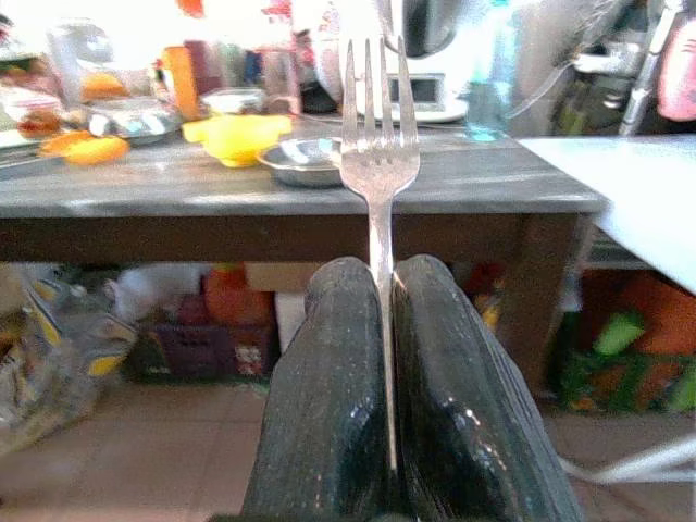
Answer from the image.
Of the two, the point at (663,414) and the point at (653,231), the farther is the point at (663,414).
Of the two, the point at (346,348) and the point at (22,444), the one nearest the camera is the point at (346,348).
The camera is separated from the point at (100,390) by 110.9 cm.
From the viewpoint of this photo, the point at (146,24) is 100.3 cm away.
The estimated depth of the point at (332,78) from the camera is 95.8 cm.
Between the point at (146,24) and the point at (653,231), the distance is 108.4 cm.
